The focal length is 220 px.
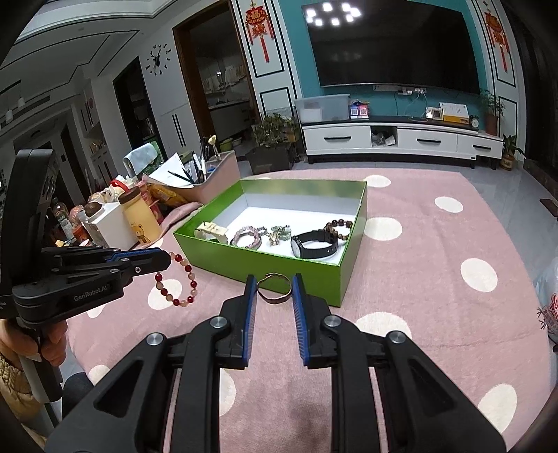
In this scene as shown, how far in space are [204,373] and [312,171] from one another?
58.4 centimetres

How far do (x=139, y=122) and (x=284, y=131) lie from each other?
3.104 meters

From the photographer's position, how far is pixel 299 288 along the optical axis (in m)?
0.106

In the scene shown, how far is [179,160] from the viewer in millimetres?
616

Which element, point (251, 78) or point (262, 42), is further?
point (251, 78)

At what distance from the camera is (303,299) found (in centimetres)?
9.5

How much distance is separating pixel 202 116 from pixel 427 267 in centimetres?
293.5

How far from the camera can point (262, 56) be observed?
1686 mm

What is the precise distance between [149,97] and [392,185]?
340.8 cm

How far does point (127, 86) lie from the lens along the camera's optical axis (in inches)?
101.75

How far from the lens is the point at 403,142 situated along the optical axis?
4.924 ft

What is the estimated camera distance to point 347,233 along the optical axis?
35.0 centimetres

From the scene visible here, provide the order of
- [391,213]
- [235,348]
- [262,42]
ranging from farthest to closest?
1. [262,42]
2. [391,213]
3. [235,348]

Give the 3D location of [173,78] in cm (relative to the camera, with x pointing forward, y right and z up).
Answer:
(209.1, -134.7, 194.4)

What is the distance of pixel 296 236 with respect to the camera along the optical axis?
0.338m

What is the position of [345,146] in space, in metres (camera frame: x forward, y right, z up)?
(1.725, 0.602, 0.702)

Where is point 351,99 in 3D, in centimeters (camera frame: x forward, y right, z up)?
(169.5, 71.6, 120.2)

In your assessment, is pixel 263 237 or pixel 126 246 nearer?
pixel 263 237

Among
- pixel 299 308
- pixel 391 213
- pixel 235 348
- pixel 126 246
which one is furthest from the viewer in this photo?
pixel 126 246

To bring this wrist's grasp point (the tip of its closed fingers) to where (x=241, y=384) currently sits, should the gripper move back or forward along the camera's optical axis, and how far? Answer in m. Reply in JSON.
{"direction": "forward", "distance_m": 0.051}

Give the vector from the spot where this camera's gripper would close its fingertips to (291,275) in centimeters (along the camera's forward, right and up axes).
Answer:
(11.2, 1.7, -2.0)

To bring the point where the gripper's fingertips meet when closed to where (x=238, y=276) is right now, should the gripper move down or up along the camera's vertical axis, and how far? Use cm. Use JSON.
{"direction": "down", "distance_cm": 3.7}

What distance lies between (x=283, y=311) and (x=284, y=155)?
1724 millimetres

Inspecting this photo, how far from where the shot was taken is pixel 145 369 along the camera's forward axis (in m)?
0.046

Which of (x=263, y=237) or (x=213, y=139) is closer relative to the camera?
(x=263, y=237)

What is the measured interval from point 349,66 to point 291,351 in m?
2.149

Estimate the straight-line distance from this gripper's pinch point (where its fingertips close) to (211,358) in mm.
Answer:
76
